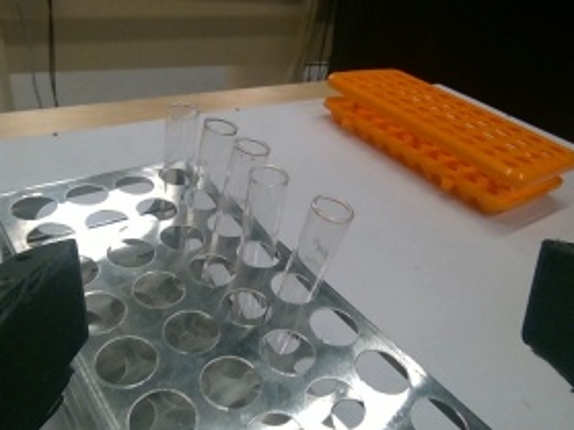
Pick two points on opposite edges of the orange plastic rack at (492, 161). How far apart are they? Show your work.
True size ≈ 23.8 cm
Edges: (334, 88), (549, 190)
Size in the image = √((549 − 334)² + (190 − 88)²) = 238 px
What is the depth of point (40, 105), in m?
1.479
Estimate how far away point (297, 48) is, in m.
1.883
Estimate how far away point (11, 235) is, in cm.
18.0
